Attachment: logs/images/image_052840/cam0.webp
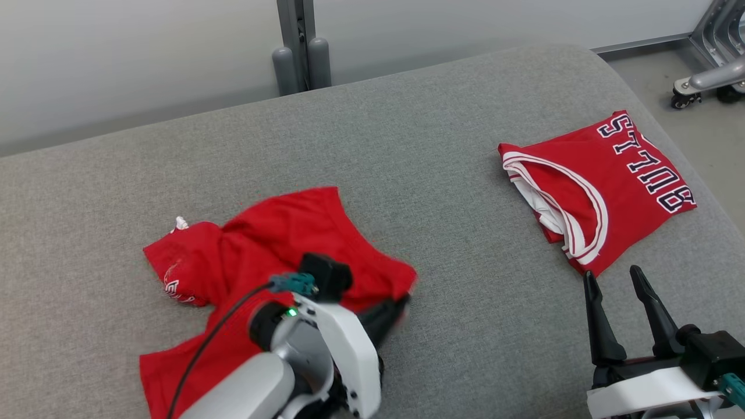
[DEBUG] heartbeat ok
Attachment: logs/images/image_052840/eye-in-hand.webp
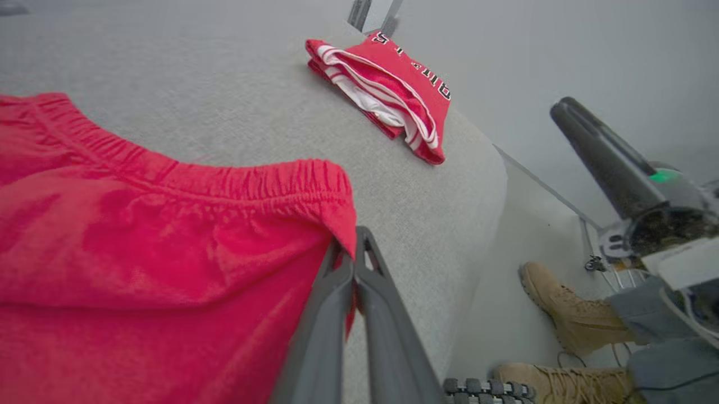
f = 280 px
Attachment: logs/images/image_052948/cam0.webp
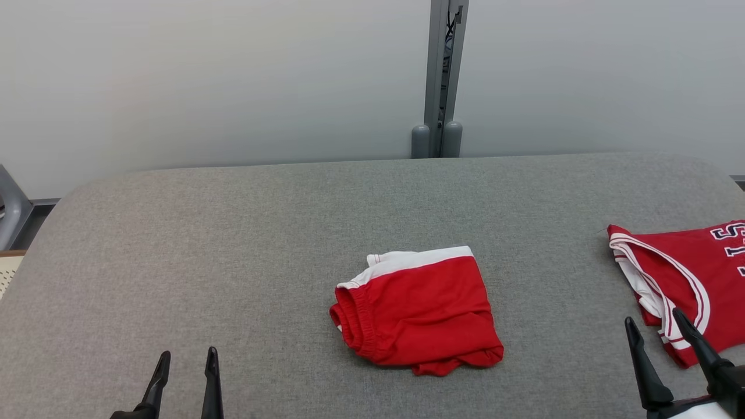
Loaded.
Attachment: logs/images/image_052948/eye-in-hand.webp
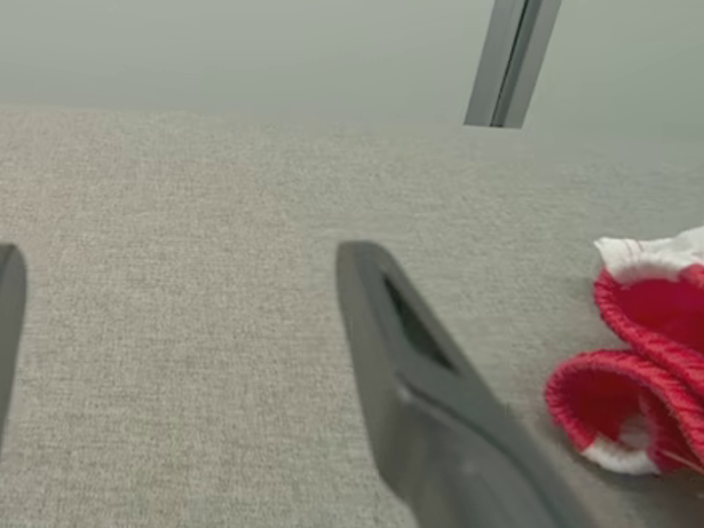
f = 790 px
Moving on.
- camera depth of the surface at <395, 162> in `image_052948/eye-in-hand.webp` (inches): 16.9
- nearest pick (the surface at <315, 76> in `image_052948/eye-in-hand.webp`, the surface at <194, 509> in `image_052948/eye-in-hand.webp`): surface at <194, 509> in `image_052948/eye-in-hand.webp`
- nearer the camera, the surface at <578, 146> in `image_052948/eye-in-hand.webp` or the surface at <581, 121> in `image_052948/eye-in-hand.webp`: surface at <578, 146> in `image_052948/eye-in-hand.webp`
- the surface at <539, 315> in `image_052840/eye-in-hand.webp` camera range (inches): 31.0
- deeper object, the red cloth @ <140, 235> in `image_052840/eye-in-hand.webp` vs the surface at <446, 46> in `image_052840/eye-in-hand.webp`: surface at <446, 46> in `image_052840/eye-in-hand.webp`
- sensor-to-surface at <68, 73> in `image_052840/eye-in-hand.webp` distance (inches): 7.7
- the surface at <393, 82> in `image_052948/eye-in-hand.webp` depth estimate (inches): 30.0
